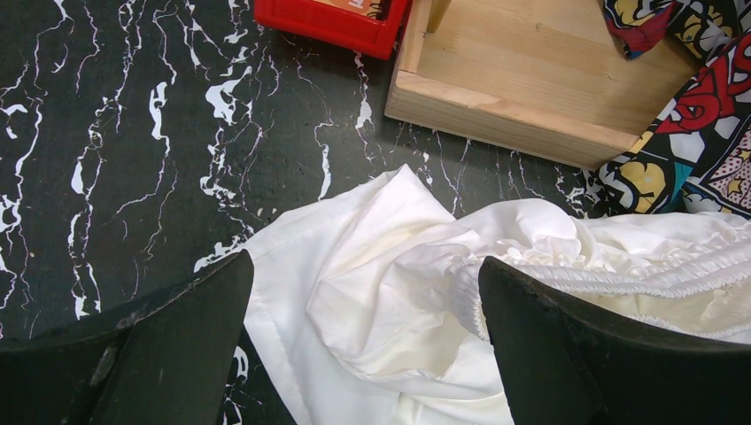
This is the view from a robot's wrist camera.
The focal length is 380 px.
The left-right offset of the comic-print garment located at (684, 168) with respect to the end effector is 26.6 centimeters to the right.
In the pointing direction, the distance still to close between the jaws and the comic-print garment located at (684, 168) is 15.1 centimeters.
